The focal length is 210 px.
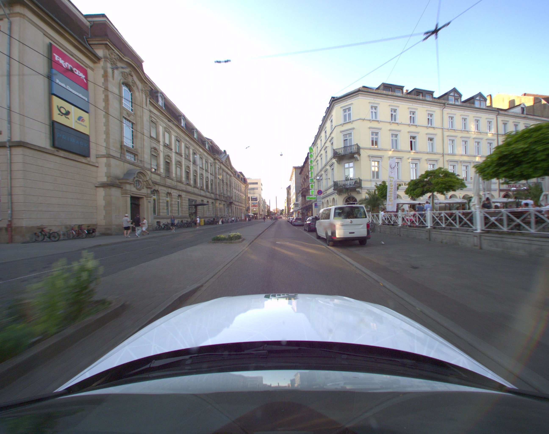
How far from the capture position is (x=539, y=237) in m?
6.83

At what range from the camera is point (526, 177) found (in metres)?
6.43

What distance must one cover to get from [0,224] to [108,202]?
652 centimetres

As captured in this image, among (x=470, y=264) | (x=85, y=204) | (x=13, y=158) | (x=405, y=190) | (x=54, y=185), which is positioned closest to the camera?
(x=470, y=264)

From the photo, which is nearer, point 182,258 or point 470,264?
point 470,264

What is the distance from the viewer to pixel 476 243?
7578mm

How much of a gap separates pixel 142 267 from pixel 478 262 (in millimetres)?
9325

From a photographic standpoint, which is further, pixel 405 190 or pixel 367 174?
pixel 367 174

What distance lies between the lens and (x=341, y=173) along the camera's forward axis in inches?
1000

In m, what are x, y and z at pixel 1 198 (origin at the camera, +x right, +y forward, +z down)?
(-19.88, 14.74, -1.24)

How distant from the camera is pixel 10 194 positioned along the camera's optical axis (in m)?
14.0

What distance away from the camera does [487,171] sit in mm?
7121

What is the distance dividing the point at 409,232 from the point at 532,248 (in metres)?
5.66

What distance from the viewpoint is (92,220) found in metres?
19.3

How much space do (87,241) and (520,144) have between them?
21042 millimetres

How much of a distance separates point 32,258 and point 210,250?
22.9ft

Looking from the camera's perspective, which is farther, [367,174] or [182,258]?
[367,174]

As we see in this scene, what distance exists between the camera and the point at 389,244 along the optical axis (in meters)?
9.46

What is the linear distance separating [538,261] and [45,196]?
26.5 metres

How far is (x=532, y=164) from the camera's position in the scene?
5997mm

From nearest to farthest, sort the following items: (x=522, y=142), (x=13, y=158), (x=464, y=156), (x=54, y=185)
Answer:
(x=522, y=142)
(x=13, y=158)
(x=54, y=185)
(x=464, y=156)

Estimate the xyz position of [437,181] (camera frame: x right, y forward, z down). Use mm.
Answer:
(7947, 10241, -1692)

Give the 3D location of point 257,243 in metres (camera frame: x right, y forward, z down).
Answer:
(-1.17, 11.47, 1.52)
